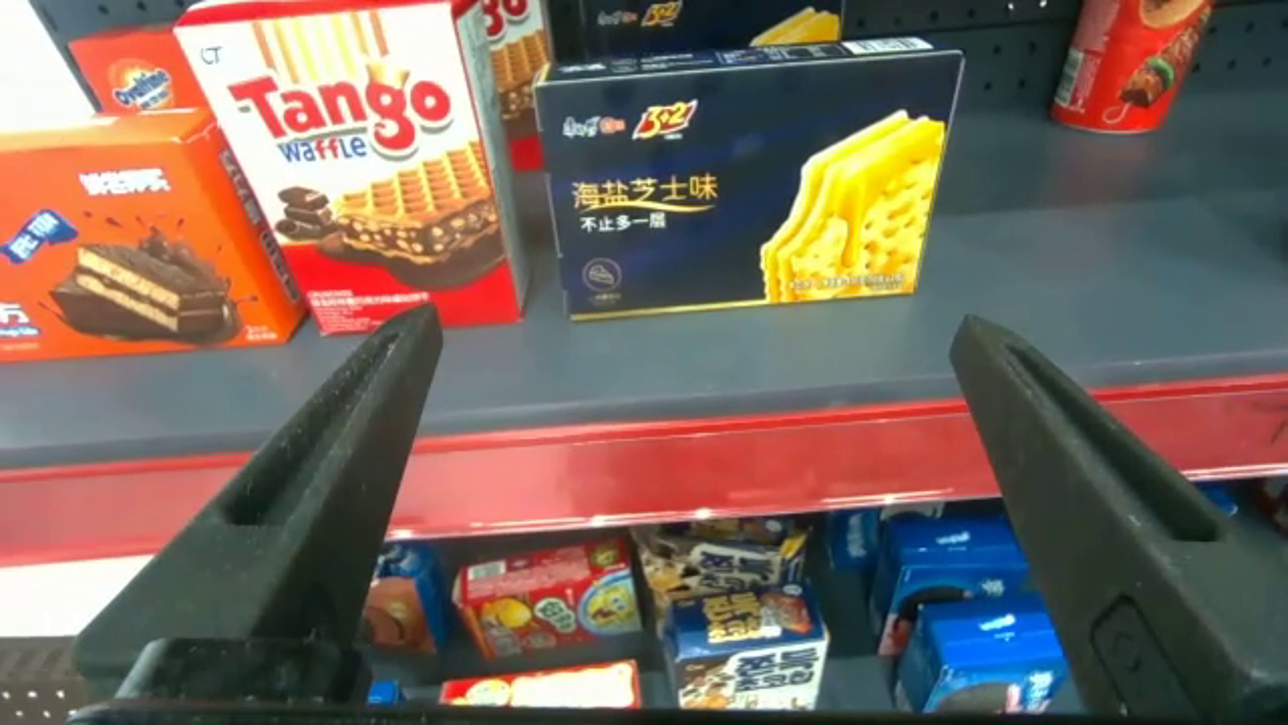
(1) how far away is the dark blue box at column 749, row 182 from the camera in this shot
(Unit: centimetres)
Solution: 24.9
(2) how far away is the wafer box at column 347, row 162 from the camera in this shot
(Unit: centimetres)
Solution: 23.1
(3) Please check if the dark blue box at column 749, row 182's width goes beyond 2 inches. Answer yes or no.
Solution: yes
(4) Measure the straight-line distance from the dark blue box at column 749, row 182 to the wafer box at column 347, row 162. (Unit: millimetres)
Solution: 146
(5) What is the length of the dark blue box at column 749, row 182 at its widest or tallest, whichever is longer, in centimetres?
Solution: 14.9
